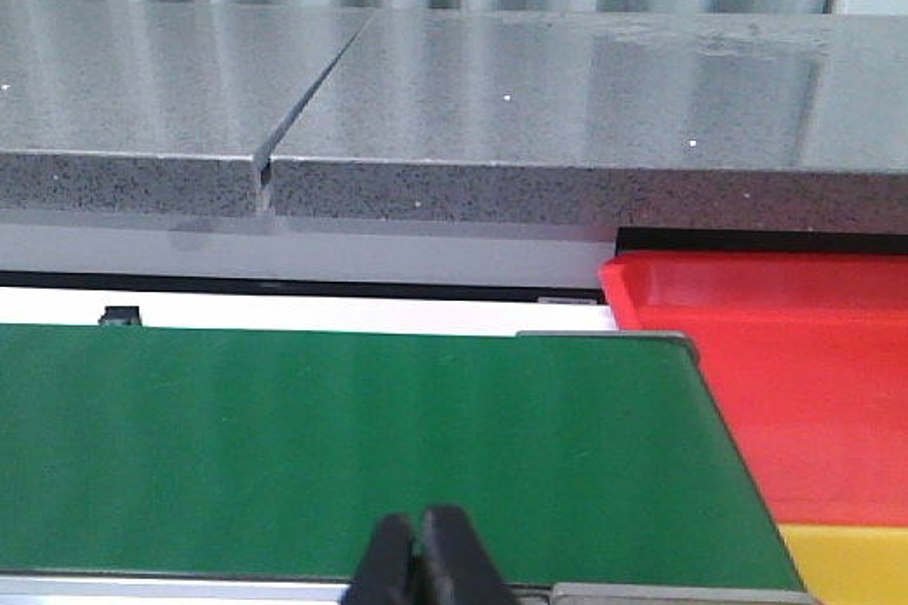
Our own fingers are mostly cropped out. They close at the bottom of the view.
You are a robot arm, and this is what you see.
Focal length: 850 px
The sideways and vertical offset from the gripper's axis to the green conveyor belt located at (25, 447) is 142 mm left and 71 mm down.
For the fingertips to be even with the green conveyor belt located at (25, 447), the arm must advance 176 mm.
